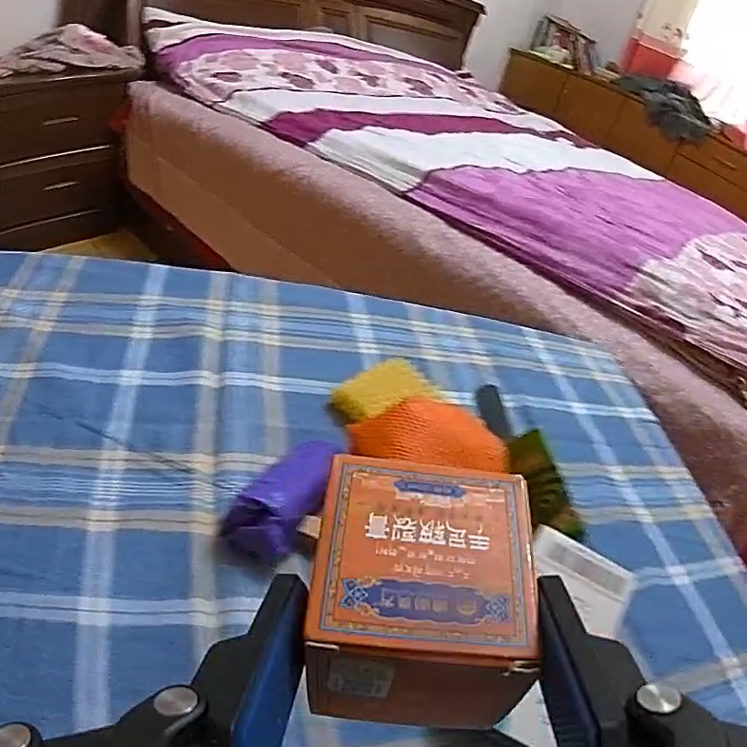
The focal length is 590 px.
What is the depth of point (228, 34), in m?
1.45
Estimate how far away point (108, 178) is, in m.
1.40
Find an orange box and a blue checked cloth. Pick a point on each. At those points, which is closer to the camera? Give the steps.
Orange box: at (423, 601), depth ≈ 10.6 cm
Blue checked cloth: at (75, 417), depth ≈ 26.9 cm
Comparison: 10.6 < 26.9
Closer: orange box
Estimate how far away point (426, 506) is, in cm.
12.2
